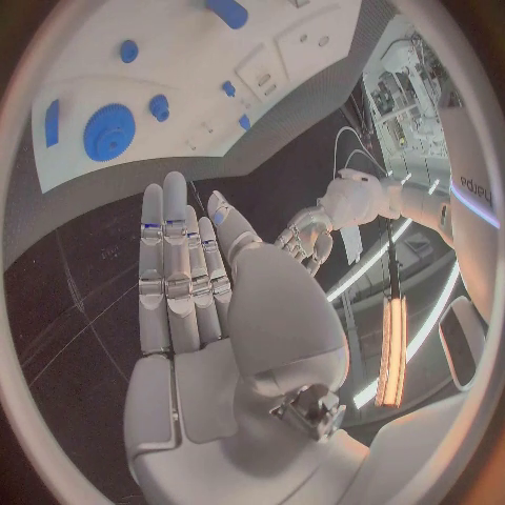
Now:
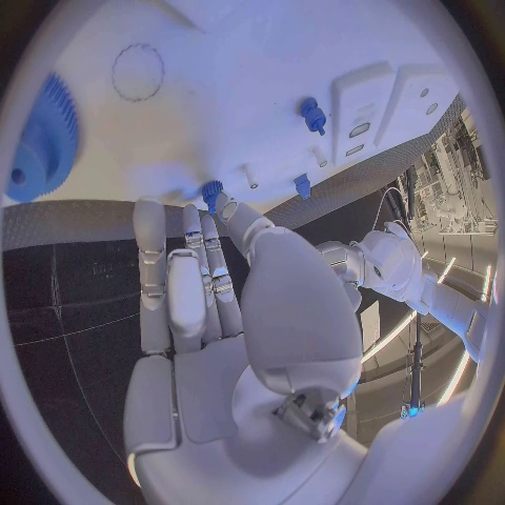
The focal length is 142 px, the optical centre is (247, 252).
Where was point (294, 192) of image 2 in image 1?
[241, 129]
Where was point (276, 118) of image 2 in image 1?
[212, 97]
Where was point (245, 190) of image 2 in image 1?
[208, 136]
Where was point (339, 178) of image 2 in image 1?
[277, 109]
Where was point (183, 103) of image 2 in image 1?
[172, 108]
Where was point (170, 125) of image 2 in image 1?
[167, 117]
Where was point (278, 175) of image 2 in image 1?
[225, 121]
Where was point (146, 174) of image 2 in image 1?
[156, 142]
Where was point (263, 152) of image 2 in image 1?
[211, 113]
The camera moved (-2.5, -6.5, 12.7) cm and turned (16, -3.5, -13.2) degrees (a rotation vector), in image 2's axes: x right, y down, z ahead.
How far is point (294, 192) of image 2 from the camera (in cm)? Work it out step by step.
Same point in image 1: (241, 129)
Lens distortion: too large to triangulate
Depth ≈ 23.0 cm
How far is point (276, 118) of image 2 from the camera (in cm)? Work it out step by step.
Same point in image 1: (212, 97)
Lens distortion: too large to triangulate
Depth ≈ 8.4 cm
